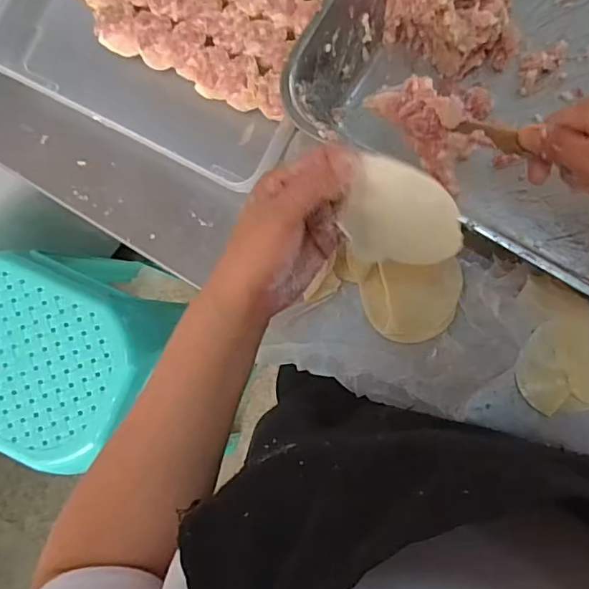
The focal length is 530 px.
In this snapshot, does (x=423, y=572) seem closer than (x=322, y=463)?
Yes

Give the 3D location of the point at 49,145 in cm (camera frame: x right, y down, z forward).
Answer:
(-23.5, -14.5, 56.2)

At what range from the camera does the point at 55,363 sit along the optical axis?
0.796 m

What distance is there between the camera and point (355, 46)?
1.549ft

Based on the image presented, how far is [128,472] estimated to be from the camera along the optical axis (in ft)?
1.110

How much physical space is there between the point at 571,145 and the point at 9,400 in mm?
786

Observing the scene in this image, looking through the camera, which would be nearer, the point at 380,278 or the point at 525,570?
the point at 525,570

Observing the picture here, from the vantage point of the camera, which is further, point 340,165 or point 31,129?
point 31,129

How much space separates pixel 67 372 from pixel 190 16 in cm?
51.4

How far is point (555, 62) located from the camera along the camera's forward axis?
0.457 m

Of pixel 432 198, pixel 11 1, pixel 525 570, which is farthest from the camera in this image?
pixel 11 1

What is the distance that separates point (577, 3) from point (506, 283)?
10.32 inches

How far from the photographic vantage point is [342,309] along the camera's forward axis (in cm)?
48.0

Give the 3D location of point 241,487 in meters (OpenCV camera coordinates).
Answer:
(-0.024, 0.094, 0.260)

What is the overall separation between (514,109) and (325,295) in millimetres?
236

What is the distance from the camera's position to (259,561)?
204 mm

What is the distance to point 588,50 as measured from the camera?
45.2 centimetres

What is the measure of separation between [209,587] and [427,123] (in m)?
0.305

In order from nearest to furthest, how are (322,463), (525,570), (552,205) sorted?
(525,570) < (322,463) < (552,205)

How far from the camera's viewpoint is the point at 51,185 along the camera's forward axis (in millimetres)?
550

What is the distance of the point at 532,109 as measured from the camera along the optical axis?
0.457 metres

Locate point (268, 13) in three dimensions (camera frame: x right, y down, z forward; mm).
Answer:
(-19, -248, 488)

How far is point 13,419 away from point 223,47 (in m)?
0.599
